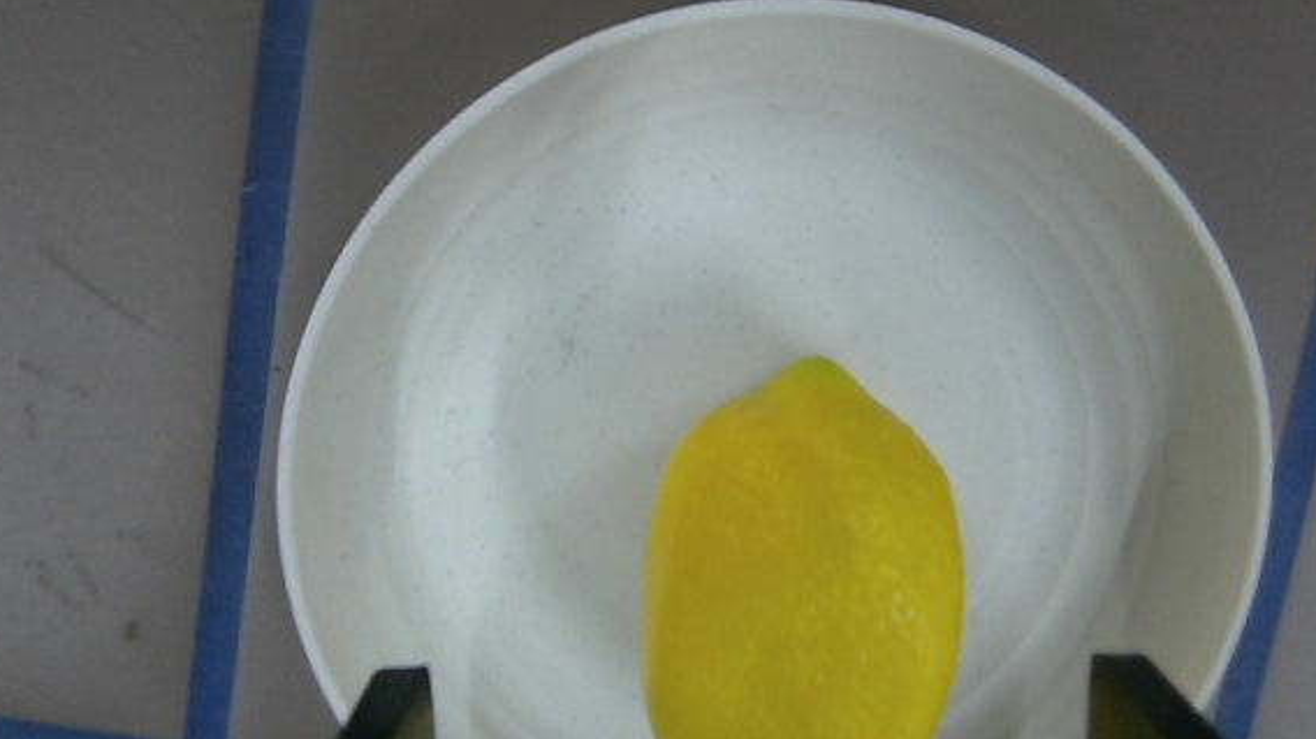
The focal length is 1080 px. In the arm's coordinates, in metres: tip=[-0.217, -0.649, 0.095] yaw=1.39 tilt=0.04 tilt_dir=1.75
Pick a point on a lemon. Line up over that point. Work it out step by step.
Lemon: pixel (802, 596)
Spot straight below the gripper: (738, 617)
Gap right in the image ≈ 0.011 m
Gap up in the image ≈ 0.004 m
Image right, in the arm's axes = (cos(yaw), sin(yaw)) = (cos(1.39), sin(1.39)) = (0.180, 0.984)
Image up, in the arm's axes = (-sin(yaw), cos(yaw)) = (-0.984, 0.180)
Move = gap right × image right + gap up × image up = 0.011 × (0.180, 0.984) + 0.004 × (-0.984, 0.180) = (-0.002, 0.012) m
New position = tip + move = (-0.217, -0.649) + (-0.002, 0.012) = (-0.219, -0.637) m
Length of the move = √((-0.002)² + 0.012²) = 0.012 m
Lined up already (within 0.02 m)? 0.012 < 0.02, so yes
